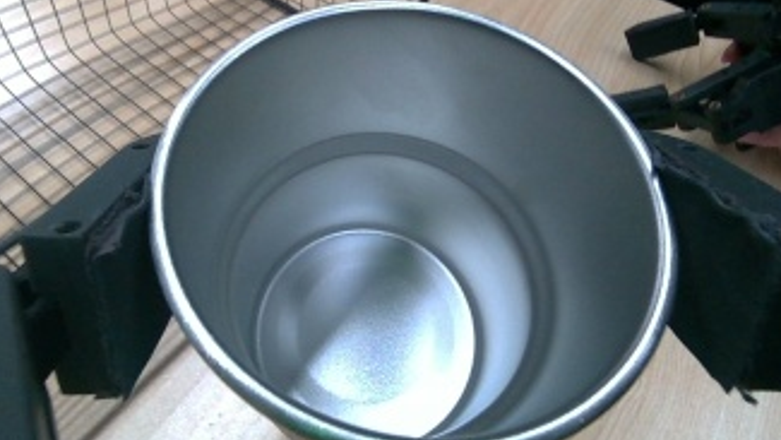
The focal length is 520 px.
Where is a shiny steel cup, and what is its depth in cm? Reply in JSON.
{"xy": [412, 234], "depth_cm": 12.8}
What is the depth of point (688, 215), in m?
0.08
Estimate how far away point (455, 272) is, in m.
0.12
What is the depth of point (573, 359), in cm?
8.3
